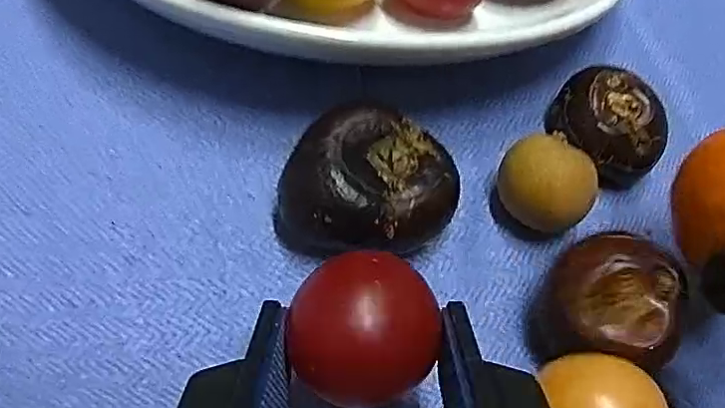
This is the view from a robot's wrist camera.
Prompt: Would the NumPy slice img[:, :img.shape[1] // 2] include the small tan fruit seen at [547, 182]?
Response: No

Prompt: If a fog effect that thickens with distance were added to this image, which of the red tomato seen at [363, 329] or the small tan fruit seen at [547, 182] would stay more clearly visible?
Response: The red tomato

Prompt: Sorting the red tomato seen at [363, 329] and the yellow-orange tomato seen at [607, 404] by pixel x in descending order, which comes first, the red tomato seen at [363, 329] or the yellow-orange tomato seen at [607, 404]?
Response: The yellow-orange tomato

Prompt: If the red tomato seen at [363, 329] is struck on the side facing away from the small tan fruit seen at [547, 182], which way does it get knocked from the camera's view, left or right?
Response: Right

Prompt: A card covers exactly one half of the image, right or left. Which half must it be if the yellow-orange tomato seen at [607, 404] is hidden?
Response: Right

